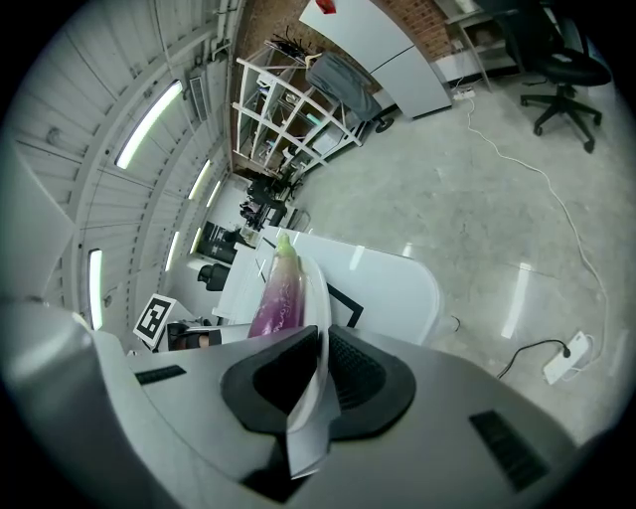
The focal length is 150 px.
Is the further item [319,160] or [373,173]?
[319,160]

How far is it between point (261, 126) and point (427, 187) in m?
2.75

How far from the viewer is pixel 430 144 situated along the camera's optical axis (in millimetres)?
901

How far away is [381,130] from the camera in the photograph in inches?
59.67

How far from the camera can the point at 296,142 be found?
2.20 meters

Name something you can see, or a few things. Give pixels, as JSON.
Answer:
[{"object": "eggplant", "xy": [276, 288]}, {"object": "plate", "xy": [322, 372]}]

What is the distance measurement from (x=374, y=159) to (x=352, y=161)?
0.46 metres

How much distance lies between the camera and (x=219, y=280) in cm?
174.6

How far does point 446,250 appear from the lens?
66.7cm

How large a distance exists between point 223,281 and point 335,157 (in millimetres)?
2619

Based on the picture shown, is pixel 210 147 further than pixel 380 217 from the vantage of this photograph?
Yes

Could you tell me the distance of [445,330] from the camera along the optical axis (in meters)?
0.55

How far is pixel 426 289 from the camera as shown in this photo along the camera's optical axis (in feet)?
0.25

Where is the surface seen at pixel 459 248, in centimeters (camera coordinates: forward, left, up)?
(61.0, -70.7, 3.1)

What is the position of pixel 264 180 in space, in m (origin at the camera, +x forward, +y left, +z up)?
(3.106, 1.293, 1.681)

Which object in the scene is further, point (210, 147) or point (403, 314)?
point (210, 147)

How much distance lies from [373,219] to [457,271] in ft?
2.54

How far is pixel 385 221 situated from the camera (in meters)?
1.10
